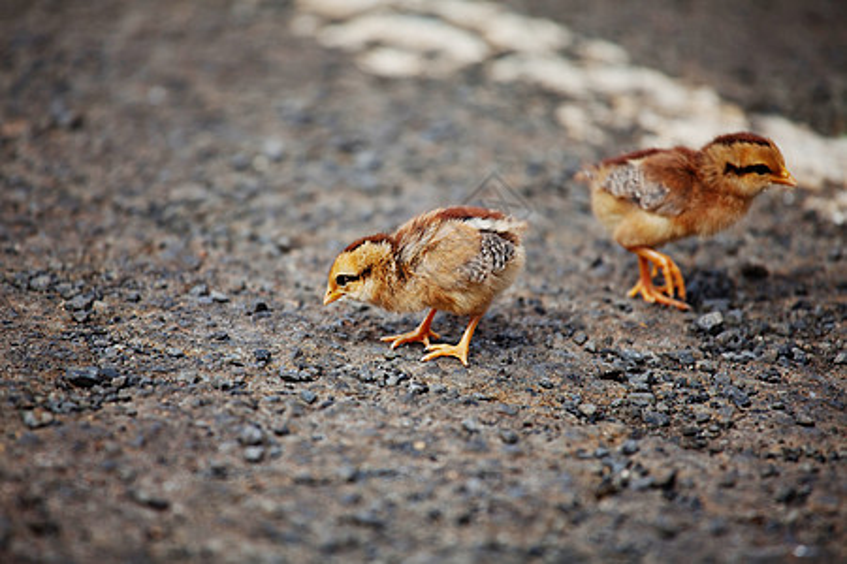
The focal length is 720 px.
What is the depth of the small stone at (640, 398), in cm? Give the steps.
Opposite edges: (626, 399), (655, 399)
True size ≈ 17.4 cm
Size in pixels = 655 - 626 = 29 px
Depth = focal length × true size / size in pixels = 720 × 17.4 / 29 = 432.0 cm
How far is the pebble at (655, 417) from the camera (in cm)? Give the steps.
Opposite edges: (641, 414), (670, 422)
True size ≈ 17.6 cm
Size in pixels = √((670 - 641)² + (422 - 414)²) = 30 px
Depth = focal length × true size / size in pixels = 720 × 17.6 / 30 = 422.4 cm
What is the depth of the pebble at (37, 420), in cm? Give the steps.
Opposite edges: (22, 419), (53, 419)
True size ≈ 16.5 cm
Size in pixels = 53 - 22 = 31 px
Depth = focal length × true size / size in pixels = 720 × 16.5 / 31 = 383.2 cm
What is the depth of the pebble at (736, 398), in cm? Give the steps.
Opposite edges: (724, 387), (750, 405)
True size ≈ 19.5 cm
Size in pixels = √((750 - 724)² + (405 - 387)²) = 32 px
Depth = focal length × true size / size in pixels = 720 × 19.5 / 32 = 438.8 cm
